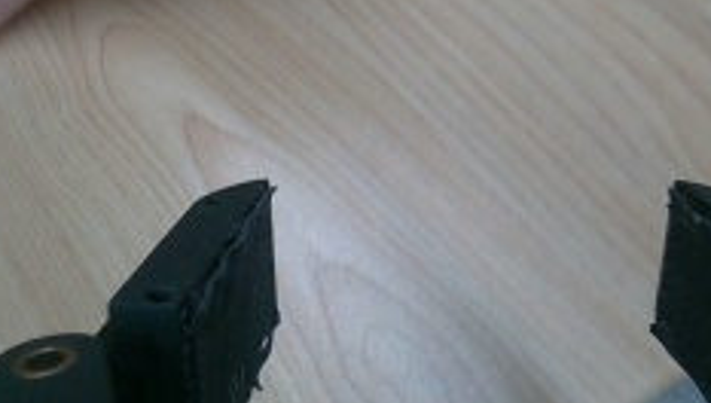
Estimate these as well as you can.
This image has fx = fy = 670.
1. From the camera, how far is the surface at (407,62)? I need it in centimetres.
18.9
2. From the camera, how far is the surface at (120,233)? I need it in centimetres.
16.5
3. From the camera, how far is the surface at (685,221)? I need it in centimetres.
7.9
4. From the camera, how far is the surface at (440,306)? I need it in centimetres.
15.4
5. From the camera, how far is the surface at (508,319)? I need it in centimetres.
15.2
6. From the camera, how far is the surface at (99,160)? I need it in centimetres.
17.6
